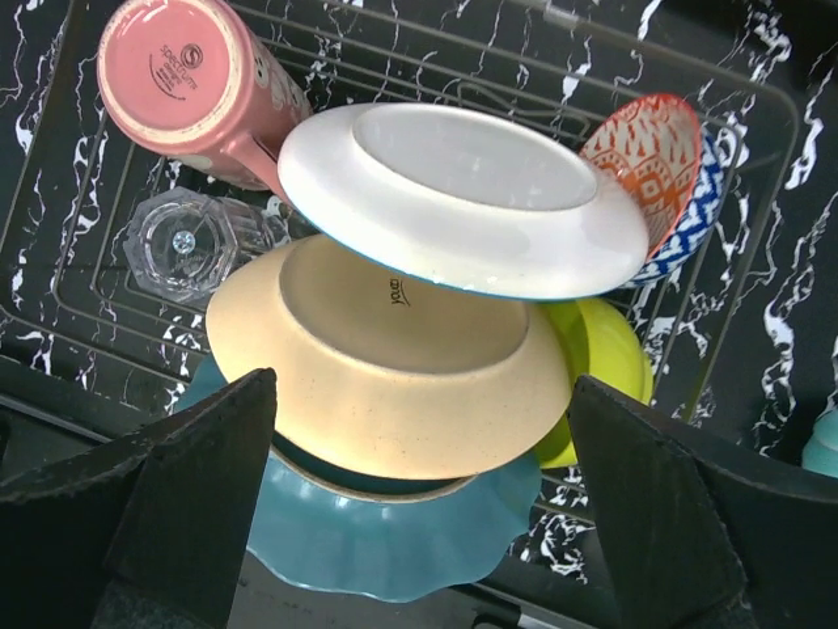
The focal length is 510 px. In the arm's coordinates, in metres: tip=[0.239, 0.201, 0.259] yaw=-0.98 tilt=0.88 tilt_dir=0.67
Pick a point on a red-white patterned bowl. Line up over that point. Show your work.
Red-white patterned bowl: at (648, 152)
Where the gripper would land: (438, 364)
Offset right in the picture ≈ 0.125 m
Offset up in the picture ≈ 0.124 m
Picture right, in the arm's axes = (cos(yaw), sin(yaw)) = (cos(-0.98), sin(-0.98)) = (0.557, -0.830)
Picture up, in the arm's axes = (-sin(yaw), cos(yaw)) = (0.830, 0.557)
Move = offset right × picture right + offset up × picture up = 0.125 × (0.557, -0.830) + 0.124 × (0.830, 0.557) = (0.173, -0.035) m
Target = tip + move = (0.239, 0.201) + (0.173, -0.035) = (0.412, 0.166) m
Length of the move = √(0.173² + (-0.035)²) = 0.177 m
Lined up before the move (within 0.02 m)? 0.177 ≥ 0.02, so no
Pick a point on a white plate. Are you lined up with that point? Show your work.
White plate: at (458, 195)
Where the gripper would land: (438, 364)
Offset right in the picture ≈ 0.010 m
Offset up in the picture ≈ 0.074 m
Picture right, in the arm's axes = (cos(yaw), sin(yaw)) = (cos(-0.98), sin(-0.98)) = (0.557, -0.830)
Picture up, in the arm's axes = (-sin(yaw), cos(yaw)) = (0.830, 0.557)
Move = offset right × picture right + offset up × picture up = 0.010 × (0.557, -0.830) + 0.074 × (0.830, 0.557) = (0.067, 0.033) m
Target = tip + move = (0.239, 0.201) + (0.067, 0.033) = (0.306, 0.234) m
Length of the move = √(0.067² + 0.033²) = 0.075 m
Lined up (within 0.02 m)? 0.075 ≥ 0.02, so no
